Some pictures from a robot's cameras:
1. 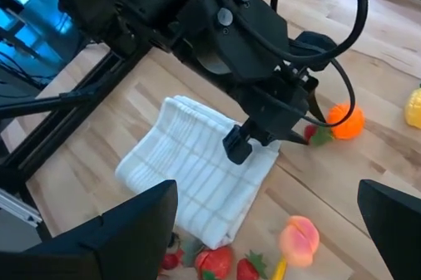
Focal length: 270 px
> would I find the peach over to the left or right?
Right.
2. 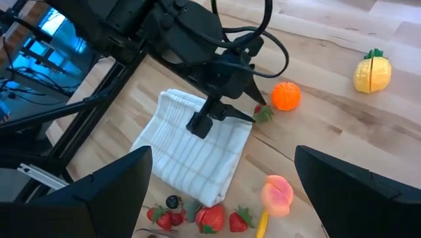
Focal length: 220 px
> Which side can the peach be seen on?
Right.
